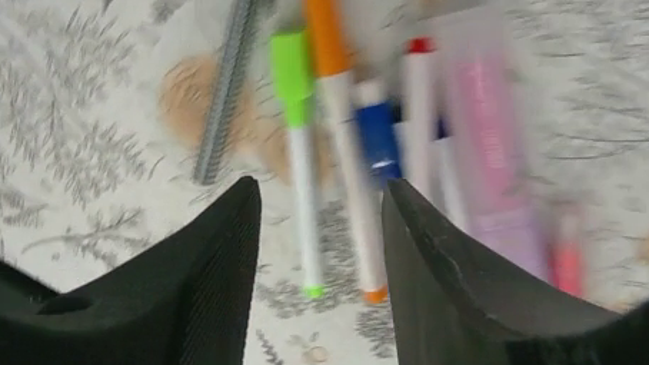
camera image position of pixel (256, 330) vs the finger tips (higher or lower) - Lower
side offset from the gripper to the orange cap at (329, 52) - Right: 0.1 inches
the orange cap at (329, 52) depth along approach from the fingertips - 3.1 inches
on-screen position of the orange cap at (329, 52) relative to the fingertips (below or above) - Above
